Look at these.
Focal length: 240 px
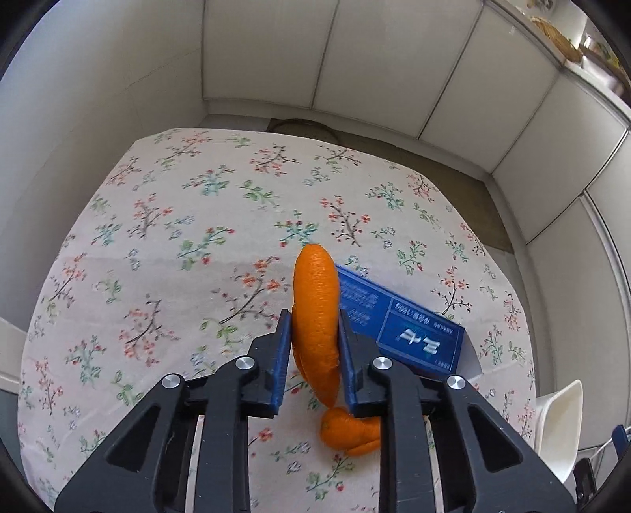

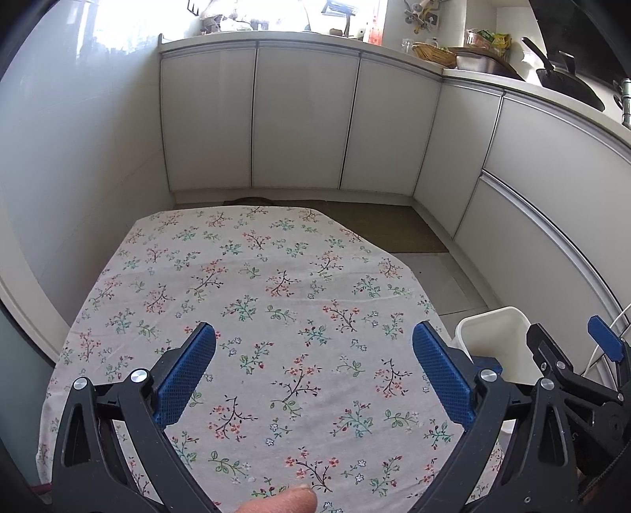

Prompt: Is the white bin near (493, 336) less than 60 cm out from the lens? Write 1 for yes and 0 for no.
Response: 1

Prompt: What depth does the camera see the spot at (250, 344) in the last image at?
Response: 29.1 cm or so.

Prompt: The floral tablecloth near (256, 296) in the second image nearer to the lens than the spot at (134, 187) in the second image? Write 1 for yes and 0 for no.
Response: 1

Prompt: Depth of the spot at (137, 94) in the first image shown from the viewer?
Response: Roughly 33.9 cm from the viewpoint.

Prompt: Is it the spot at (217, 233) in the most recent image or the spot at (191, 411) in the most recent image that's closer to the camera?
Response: The closer one is the spot at (191, 411) in the most recent image.

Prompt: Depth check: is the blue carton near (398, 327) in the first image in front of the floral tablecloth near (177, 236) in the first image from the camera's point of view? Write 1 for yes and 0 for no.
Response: 1

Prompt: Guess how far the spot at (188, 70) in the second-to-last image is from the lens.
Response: It's roughly 49.3 cm from the lens.

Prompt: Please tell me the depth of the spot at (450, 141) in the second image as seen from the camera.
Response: Roughly 81.9 cm from the viewpoint.

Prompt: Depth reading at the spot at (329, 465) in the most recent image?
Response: Roughly 18.3 cm.

